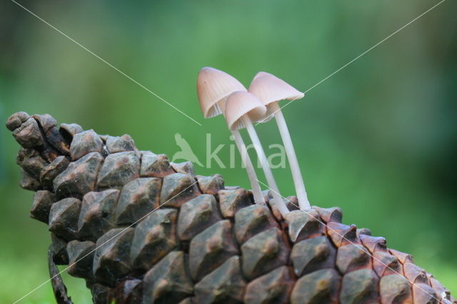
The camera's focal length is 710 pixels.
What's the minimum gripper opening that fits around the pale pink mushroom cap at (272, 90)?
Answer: approximately 0.5 inches
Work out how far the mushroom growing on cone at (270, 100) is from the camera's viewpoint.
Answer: approximately 6.7 inches
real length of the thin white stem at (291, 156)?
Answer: approximately 1.1 inches
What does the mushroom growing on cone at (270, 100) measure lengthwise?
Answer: approximately 1.4 inches
